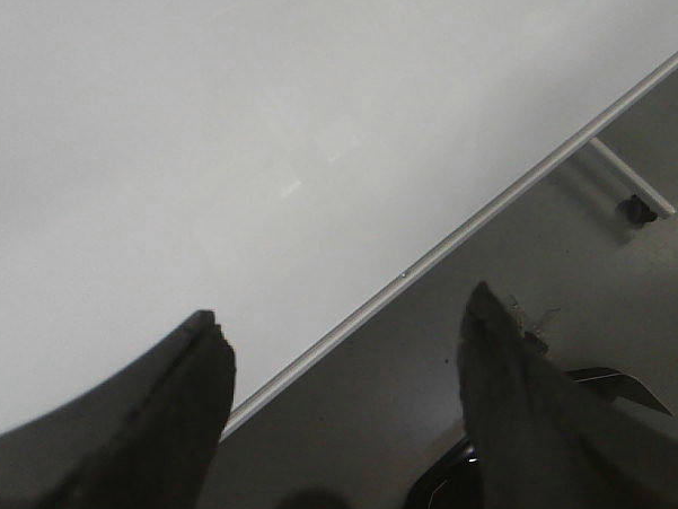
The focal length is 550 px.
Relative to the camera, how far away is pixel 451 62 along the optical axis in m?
0.381

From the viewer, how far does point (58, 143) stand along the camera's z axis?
277 mm

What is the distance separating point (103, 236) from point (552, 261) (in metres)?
1.054

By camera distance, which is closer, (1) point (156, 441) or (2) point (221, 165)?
(1) point (156, 441)

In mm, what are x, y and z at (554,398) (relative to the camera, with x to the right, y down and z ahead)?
(31, 21, 82)

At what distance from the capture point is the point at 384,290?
0.461 m

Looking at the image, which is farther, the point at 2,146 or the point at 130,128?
the point at 130,128

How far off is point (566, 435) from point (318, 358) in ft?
1.268

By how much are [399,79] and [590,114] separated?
22.5 cm

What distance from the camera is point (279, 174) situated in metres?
0.353

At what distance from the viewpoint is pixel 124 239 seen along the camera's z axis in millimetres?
320

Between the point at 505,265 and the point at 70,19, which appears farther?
the point at 505,265

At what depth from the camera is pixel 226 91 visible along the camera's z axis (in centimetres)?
30.9

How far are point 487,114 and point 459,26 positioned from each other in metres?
0.079

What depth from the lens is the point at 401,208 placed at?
1.392 feet

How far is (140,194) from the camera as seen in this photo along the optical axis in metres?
0.312

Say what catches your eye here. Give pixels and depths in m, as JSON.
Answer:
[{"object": "metal edge strip", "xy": [457, 236], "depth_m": 0.474}]

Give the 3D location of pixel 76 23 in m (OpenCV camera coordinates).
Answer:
(-0.122, -0.107, 0.255)
